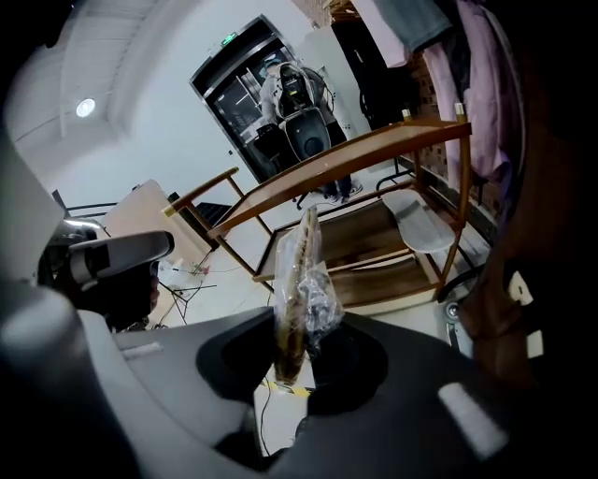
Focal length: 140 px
[request] How far into the scene is the surface at (233, 272), counting from the camera? Measure in centimeters. Digits only.
[reply] 157
[request] How far into the scene is the surface at (218, 152), counting from the camera? Measure in centimeters. Digits only.
[reply] 254
[request] How far into the scene is the surface at (398, 143), counting from the camera? Measure in centimeters. Digits only.
[reply] 16
[request] How far into the scene is the surface at (394, 144), counting from the camera? Measure in centimeters. Digits only.
[reply] 17
[request] How far into the scene is the surface at (195, 224), counting from the camera? Measure in centimeters. Digits only.
[reply] 232
[request] How far into the scene is the surface at (200, 302), counting from the camera? Measure in centimeters. Digits only.
[reply] 147
